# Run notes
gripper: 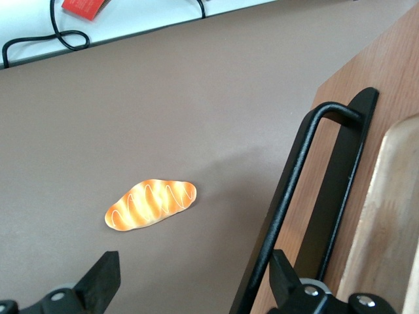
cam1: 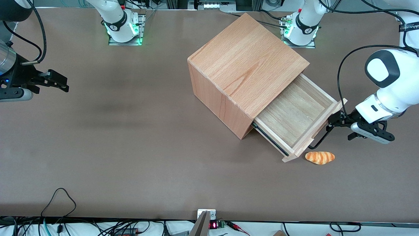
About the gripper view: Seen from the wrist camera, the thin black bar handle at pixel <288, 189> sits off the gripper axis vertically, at 39 millimeters up.
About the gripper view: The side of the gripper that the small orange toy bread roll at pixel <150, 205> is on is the left.
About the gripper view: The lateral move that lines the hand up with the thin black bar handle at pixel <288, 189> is 56 millimeters to the right.
